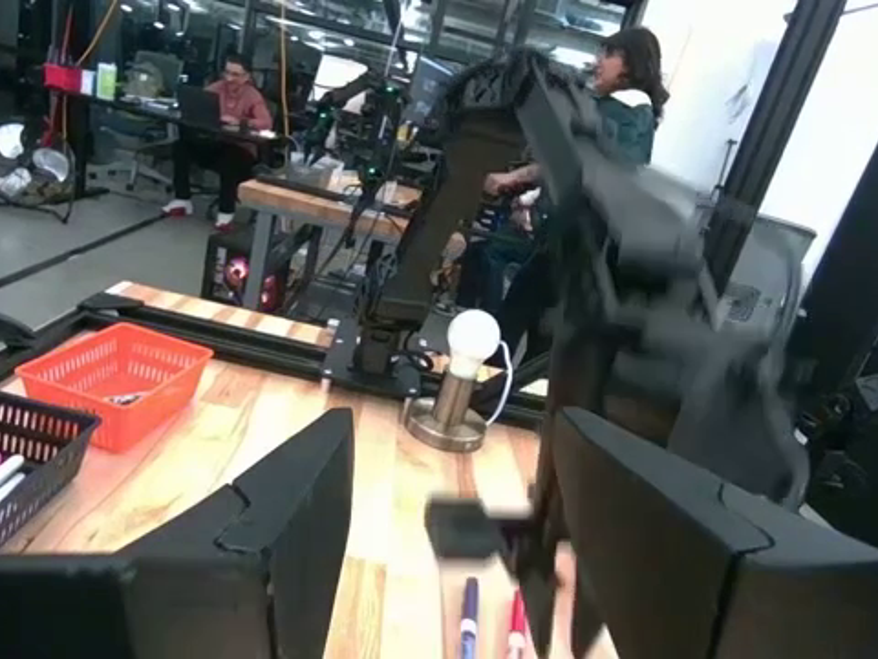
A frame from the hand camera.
Laterally, the blue marker at pixel (469, 628) lies away from the gripper tips by 3.4 centimetres to the right.
The approach depth from the fingertips to the blue marker at pixel (469, 628) is about 22.8 centimetres.
In my own camera frame, to point at the blue marker at pixel (469, 628) I have to go down.
